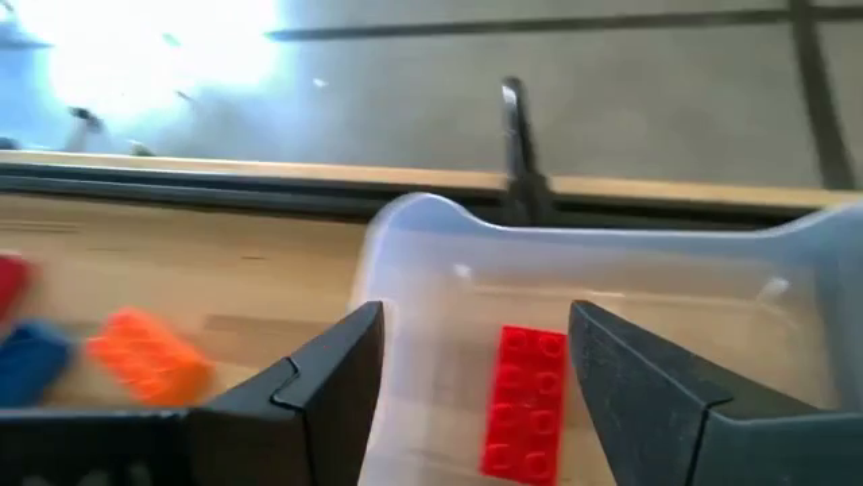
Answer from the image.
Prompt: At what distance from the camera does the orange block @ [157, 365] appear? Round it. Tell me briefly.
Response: About 24cm.

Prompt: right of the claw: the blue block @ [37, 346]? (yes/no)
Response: No.

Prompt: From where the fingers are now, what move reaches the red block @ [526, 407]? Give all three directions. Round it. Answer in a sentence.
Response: The red block @ [526, 407] is 3cm to the right, 8cm down and 5cm forward.

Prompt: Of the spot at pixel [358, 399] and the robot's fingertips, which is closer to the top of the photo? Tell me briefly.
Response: The robot's fingertips are nearer the top of the photo than the spot at pixel [358, 399].

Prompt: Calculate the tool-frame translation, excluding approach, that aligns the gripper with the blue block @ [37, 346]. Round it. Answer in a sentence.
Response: The alignment correction needed for the blue block @ [37, 346] in the end effector's frame is 25cm to the left and 9cm down.

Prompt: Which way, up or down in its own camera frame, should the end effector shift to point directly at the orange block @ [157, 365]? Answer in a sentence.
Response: Shift down.

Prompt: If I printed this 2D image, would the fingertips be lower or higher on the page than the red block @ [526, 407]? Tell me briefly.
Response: In the 2D image, the fingertips appear higher than the red block @ [526, 407].

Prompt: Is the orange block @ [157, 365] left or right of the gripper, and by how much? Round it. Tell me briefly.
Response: From here, 16cm to the left.

